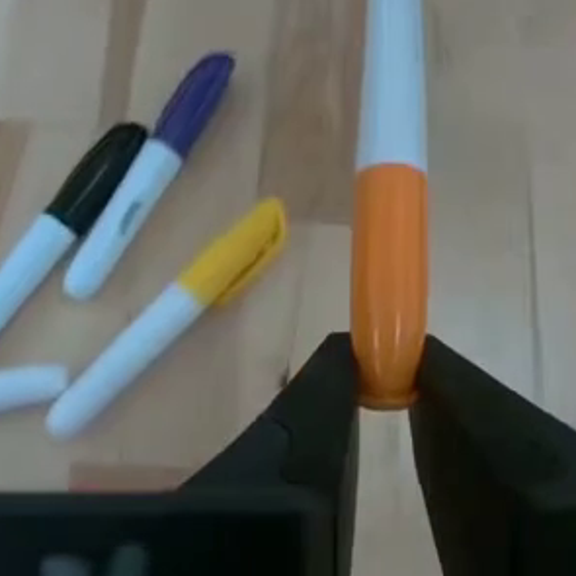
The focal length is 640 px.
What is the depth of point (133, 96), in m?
0.20
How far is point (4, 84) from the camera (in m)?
0.20
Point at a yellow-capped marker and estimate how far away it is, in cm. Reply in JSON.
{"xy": [237, 254], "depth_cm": 18.1}
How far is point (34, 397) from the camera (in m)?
0.17
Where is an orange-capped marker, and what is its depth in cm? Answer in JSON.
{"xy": [389, 223], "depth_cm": 9.8}
